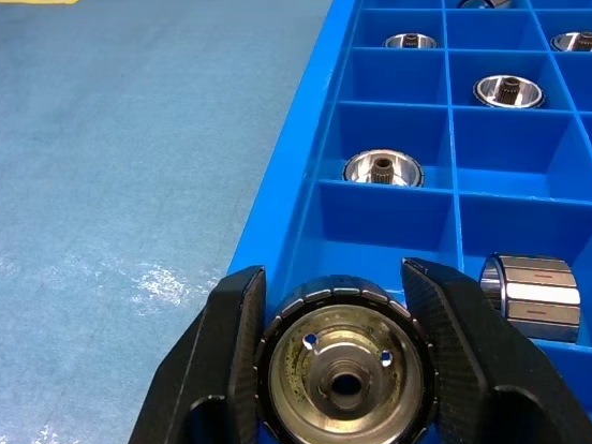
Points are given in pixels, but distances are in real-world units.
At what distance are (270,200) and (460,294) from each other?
7.3cm

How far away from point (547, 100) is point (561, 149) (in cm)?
3.0

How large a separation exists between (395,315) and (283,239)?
0.049m

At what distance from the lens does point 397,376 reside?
0.082m

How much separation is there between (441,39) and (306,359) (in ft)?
0.808

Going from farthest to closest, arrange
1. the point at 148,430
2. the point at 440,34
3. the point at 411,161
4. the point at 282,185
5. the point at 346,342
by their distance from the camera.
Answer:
the point at 440,34, the point at 411,161, the point at 282,185, the point at 346,342, the point at 148,430

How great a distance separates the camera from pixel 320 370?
8.3cm

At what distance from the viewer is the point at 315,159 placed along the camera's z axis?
16.6 centimetres

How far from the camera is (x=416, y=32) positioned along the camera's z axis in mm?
270

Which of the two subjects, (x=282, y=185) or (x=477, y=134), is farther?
(x=477, y=134)

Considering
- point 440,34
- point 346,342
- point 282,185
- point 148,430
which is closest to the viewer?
point 148,430

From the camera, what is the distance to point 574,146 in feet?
0.607

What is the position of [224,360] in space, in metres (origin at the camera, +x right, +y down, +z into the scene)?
(-0.011, 0.022, 0.066)

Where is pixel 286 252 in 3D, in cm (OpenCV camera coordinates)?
(-0.3, 0.9, 12.9)

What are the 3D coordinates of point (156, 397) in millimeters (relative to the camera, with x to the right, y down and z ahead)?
(-21, 27, 64)

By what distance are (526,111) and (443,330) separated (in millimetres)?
156

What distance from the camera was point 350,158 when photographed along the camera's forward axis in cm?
21.8

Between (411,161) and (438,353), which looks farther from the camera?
(411,161)

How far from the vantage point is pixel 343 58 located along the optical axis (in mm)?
214

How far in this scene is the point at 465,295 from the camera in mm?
78

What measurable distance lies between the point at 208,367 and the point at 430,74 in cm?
22.0

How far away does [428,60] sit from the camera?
0.762ft

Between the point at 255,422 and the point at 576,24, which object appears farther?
the point at 576,24
